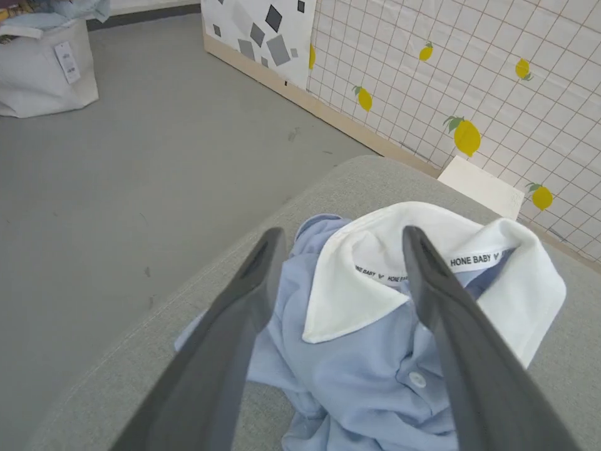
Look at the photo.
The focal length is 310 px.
Q: Which is closest to the camera between the spot at pixel (x=184, y=118) and the grey floor @ (x=120, y=176)?
A: The grey floor @ (x=120, y=176)
Q: Which is closest to the camera between the spot at pixel (x=359, y=65) and the spot at pixel (x=345, y=116)?
A: The spot at pixel (x=359, y=65)
Q: Which is closest to the camera between the spot at pixel (x=185, y=210) and the spot at pixel (x=52, y=346)?
A: The spot at pixel (x=52, y=346)
Q: Which is closest to the camera between the spot at pixel (x=191, y=91) and the spot at pixel (x=390, y=423)?
A: The spot at pixel (x=390, y=423)
Q: The grey floor @ (x=120, y=176) from the spot at pixel (x=345, y=116), distance? In centimeters, please. No need to be exact.
A: 72cm
Q: distance the spot at pixel (x=191, y=91) and the spot at pixel (x=390, y=423)
In centimeters, please. No need to be exact.
A: 129cm
